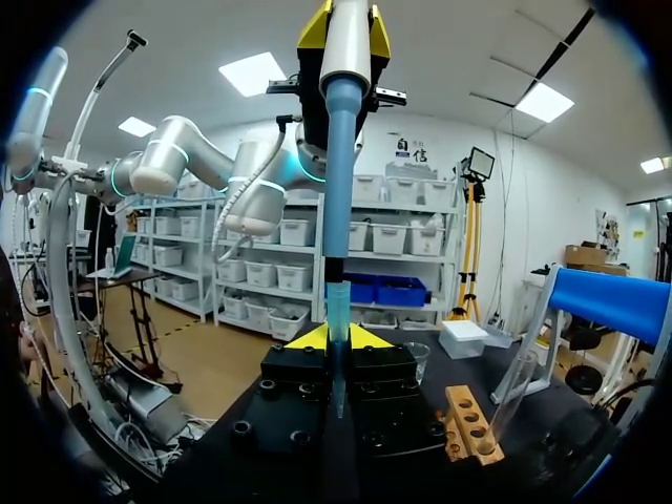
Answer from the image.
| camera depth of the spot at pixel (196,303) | 228.6 centimeters |
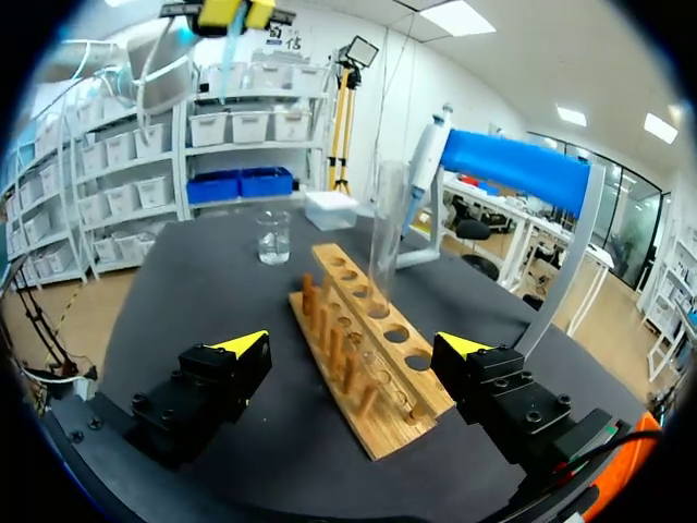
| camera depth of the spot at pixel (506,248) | 272.1 centimeters |
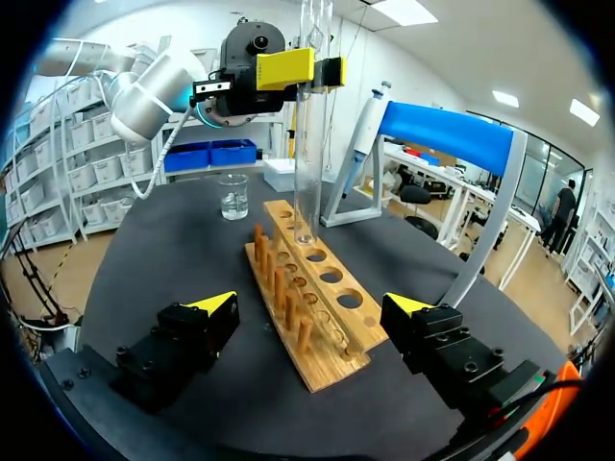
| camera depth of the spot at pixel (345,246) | 36.6 centimeters |
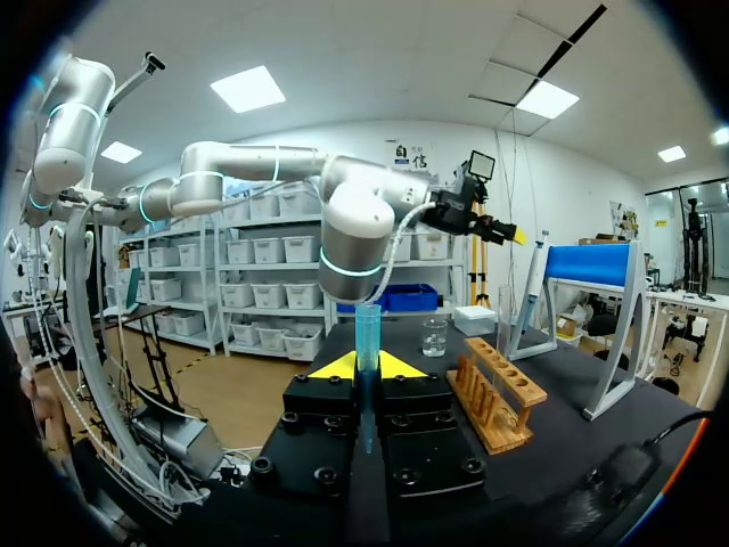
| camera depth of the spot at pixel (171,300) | 221.2 centimeters |
